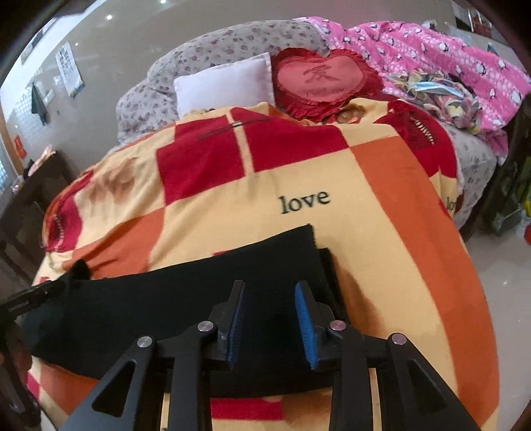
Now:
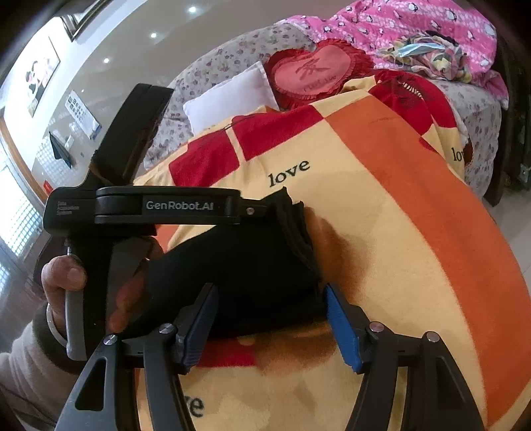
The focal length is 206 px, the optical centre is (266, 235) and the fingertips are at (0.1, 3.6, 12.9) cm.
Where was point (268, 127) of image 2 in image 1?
[285, 139]
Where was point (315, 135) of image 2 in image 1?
[338, 164]
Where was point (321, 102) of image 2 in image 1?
[347, 127]
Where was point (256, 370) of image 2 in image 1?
[285, 423]
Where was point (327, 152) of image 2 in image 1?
[349, 189]
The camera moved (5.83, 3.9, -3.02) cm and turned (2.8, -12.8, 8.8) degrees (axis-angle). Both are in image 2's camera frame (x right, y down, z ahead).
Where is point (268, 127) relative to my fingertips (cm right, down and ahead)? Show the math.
Match in image 1: (285, 139)
Lens distortion: noticeable, but triangulation still works here
Without the rotation = (285, 139) rotated by (-2.8, 12.8, -8.8) degrees = (317, 142)
Disparity in x = 317 - 268 = 49 px
Pixels from centre = 317 - 266 = 51 px
Depth = (focal length * move right - pixels from centre * move ahead) / disparity = (206 * 5.83 - 51 * (-3.02)) / 49 = (1200.98 - (-154.02)) / 49 = 1355 / 49 = 27.7 cm
Right of the camera ~ 0.2 cm
Down from the camera ~ -16.2 cm
Offset = (right, down, depth) - fingertips = (0.2, -16.2, 27.7) - (0.1, 3.6, 12.9) = (0.1, -19.8, 14.8) cm
Is that point where the fingertips would close? no
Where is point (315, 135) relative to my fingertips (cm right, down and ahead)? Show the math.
Match in image 1: (338, 164)
Lens distortion: noticeable, but triangulation still works here
Without the rotation = (338, 164) rotated by (-2.8, 12.8, -8.8) degrees = (380, 154)
Disparity in x = 380 - 315 = 65 px
Pixels from centre = 380 - 266 = 114 px
Depth = (focal length * move right - pixels from centre * move ahead) / disparity = (206 * 5.83 - 114 * (-3.02)) / 65 = (1200.98 - (-344.28)) / 65 = 1545.26 / 65 = 23.8 cm
Right of the camera ~ 6.3 cm
Down from the camera ~ -13.0 cm
Offset = (right, down, depth) - fingertips = (6.3, -13.0, 23.8) - (0.1, 3.6, 12.9) = (6.2, -16.6, 10.9) cm
Is that point where the fingertips would close? no
